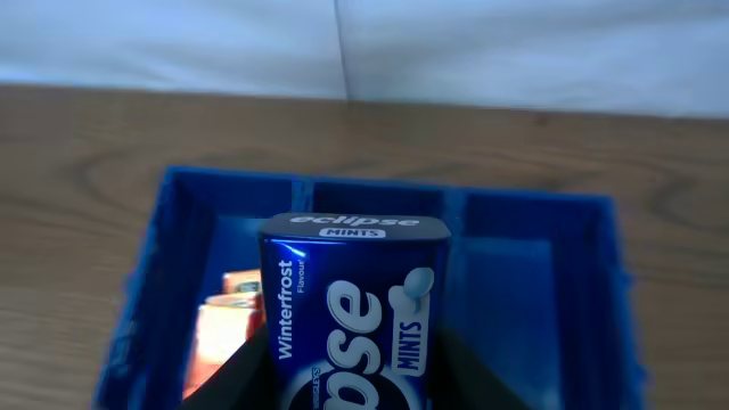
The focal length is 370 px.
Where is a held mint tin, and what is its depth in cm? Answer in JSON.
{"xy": [351, 308], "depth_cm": 6.6}
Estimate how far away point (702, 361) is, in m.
0.28
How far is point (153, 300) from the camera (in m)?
0.24
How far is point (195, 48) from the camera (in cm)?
32.8
